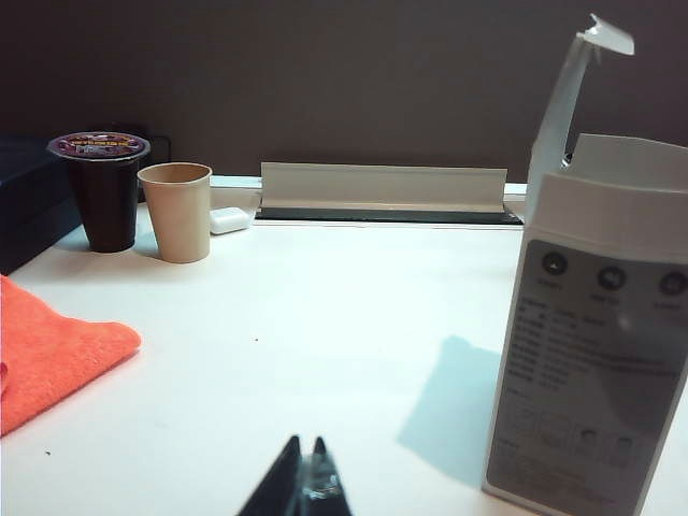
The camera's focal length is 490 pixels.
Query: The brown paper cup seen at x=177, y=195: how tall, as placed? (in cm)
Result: 9
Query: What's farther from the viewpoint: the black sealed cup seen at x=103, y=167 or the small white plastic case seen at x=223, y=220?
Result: small white plastic case
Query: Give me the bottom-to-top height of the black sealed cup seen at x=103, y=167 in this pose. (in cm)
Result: 12
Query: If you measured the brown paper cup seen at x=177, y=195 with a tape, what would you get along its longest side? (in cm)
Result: 11
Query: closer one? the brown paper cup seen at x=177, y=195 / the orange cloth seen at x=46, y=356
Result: orange cloth
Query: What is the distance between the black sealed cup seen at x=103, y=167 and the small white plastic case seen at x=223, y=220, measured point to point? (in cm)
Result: 15
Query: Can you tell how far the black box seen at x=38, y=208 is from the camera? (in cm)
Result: 53
